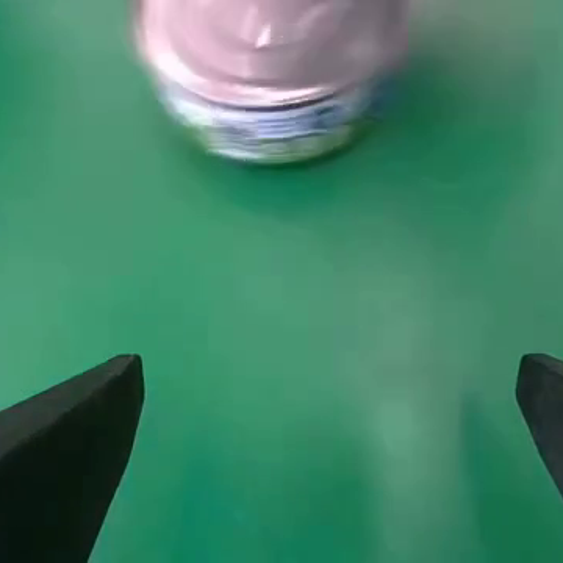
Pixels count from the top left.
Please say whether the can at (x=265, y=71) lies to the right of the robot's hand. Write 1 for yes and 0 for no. 0
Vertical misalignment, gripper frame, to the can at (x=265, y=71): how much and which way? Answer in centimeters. 6.4 up
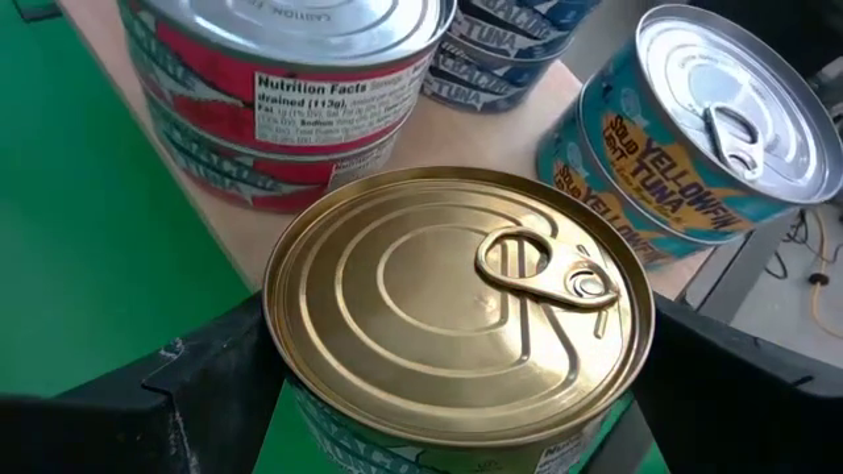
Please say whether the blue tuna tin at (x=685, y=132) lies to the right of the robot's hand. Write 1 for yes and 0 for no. 1
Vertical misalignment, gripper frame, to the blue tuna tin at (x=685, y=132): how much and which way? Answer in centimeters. 4.1 up
